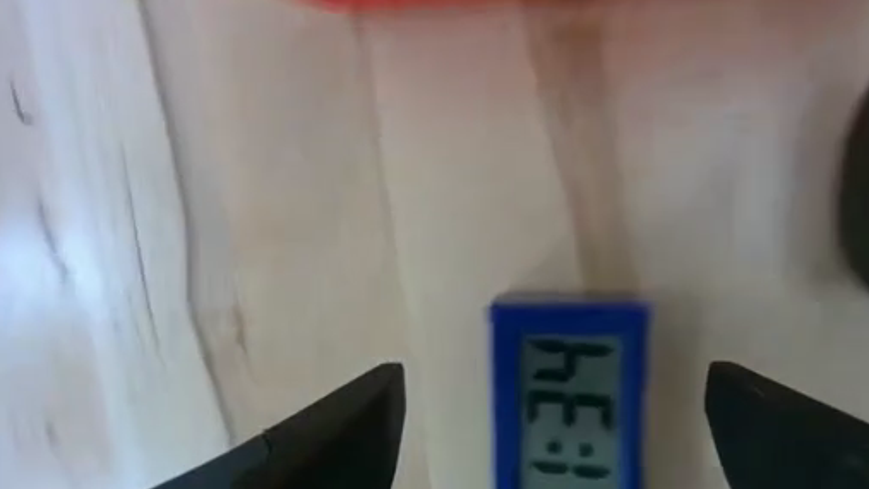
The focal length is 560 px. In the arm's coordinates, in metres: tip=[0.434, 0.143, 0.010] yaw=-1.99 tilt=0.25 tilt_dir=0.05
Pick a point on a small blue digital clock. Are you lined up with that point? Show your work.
Small blue digital clock: pixel (571, 434)
Where the gripper would land: (561, 367)
Error right in the image ≈ 0.002 m
Error up in the image ≈ -0.015 m
Image right, in the arm's axes = (cos(yaw), sin(yaw)) = (cos(-1.99), sin(-1.99)) = (-0.407, -0.913)
Image up, in the arm's axes = (-sin(yaw), cos(yaw)) = (0.913, -0.407)
Move = error right × image right + error up × image up = 0.002 × (-0.407, -0.913) + (-0.015) × (0.913, -0.407) = (-0.015, 0.004) m
Target = tip + move = (0.434, 0.143) + (-0.015, 0.004) = (0.419, 0.147) m
Length of the move = √((-0.015)² + 0.004²) = 0.016 m
Lined up (within 0.02 m)? 0.016 < 0.02, so yes
